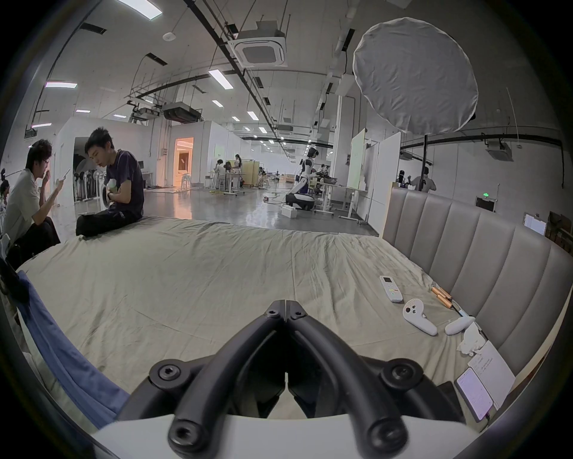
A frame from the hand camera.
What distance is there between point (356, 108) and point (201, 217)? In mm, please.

Best guess: 6060 millimetres.

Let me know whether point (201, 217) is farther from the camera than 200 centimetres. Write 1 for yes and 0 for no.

1

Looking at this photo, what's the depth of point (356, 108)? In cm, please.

Roughly 472.2 centimetres from the viewpoint.

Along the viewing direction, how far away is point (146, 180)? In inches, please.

209.9 inches from the camera.

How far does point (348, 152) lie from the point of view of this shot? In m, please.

Looks like 5.176 metres.

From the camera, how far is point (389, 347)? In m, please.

Its depth is about 0.279 metres.

